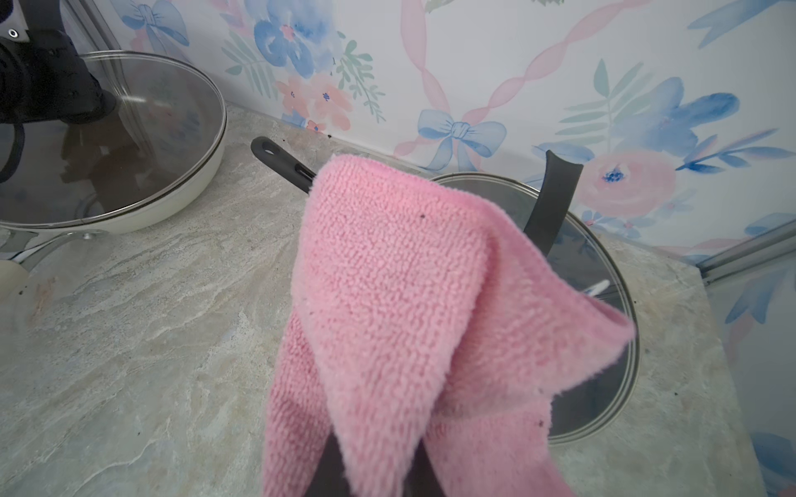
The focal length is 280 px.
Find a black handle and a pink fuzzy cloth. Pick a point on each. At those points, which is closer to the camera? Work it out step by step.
Black handle: at (562, 173), depth ≈ 30.5 cm
Pink fuzzy cloth: at (440, 334), depth ≈ 7.2 cm
Compare the depths: 7.2 < 30.5
Answer: pink fuzzy cloth
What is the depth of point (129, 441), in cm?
28.6
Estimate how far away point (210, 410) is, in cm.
30.8
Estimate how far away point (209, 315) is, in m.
0.355
